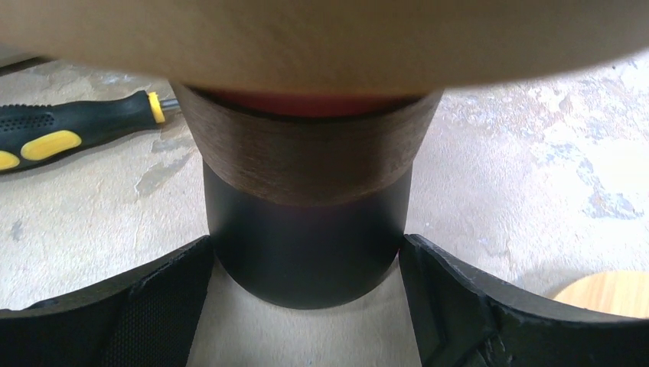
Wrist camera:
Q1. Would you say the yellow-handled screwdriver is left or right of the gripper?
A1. Left, I think.

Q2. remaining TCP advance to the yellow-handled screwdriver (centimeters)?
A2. About 4.3cm, forward only.

